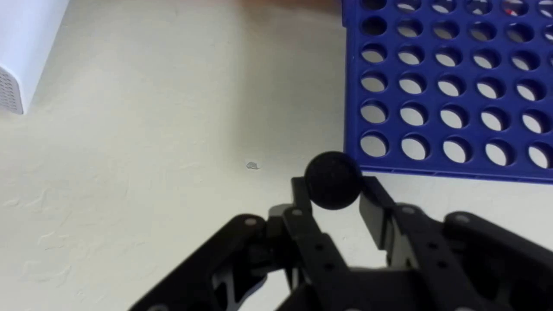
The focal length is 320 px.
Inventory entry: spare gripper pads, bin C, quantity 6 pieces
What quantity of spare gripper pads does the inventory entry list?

The entry lists 6 pieces.

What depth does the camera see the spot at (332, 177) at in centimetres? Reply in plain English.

I'd estimate 16.7 cm.

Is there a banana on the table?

No, there isn't.

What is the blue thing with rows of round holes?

A game grid, like Connect Four.

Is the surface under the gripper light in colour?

Yes, it is.

